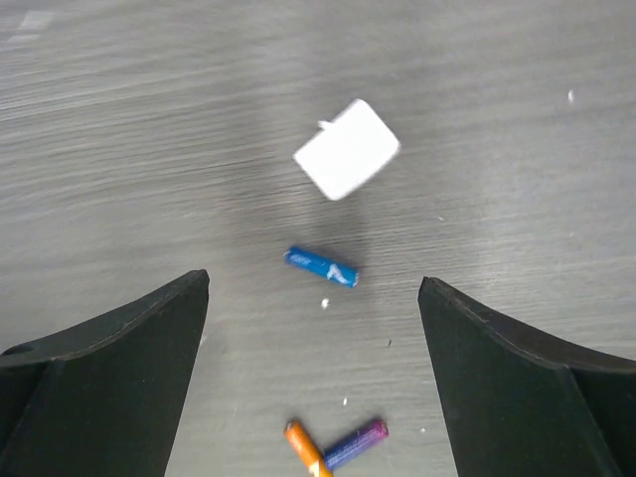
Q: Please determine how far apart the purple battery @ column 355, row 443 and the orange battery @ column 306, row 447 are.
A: 2.9cm
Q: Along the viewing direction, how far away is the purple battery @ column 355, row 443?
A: 22.9cm
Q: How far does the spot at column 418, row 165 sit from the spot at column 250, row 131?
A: 9.6cm
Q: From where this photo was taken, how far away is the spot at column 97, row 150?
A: 23.3cm
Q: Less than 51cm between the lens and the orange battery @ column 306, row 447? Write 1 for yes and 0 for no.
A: 1
